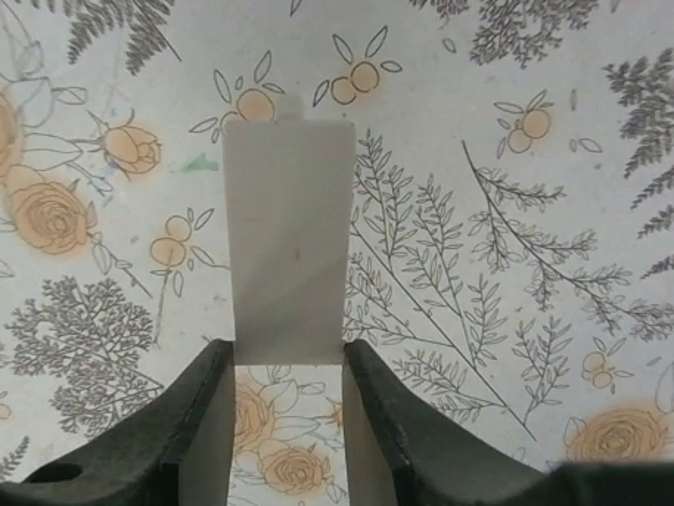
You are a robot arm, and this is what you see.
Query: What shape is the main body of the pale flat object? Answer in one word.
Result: Rectangular
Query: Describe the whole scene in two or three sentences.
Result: A flat, pale piece with a small tab at one end lies on a white surface printed with orange flowers, berries and dark leafy sprigs. Two dark gripper fingers reach in from the bottom of the view, at the near end of the piece. There is a small green mark on the surface to the left of the piece.
Query: The thin white flat plate near (291, 251) or the spot at pixel (276, 16): which one is nearer the camera? Answer in a sentence.
Result: The nearer one is the thin white flat plate near (291, 251).
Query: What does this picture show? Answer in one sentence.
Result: It shows a dark two-fingered gripper at the end of a pale, flat object over a floral-patterned surface.
Query: What is the direct line distance between the spot at pixel (338, 39) and the thin white flat plate near (291, 251)? Tell me briefly.
Result: About 10.4 centimetres apart.
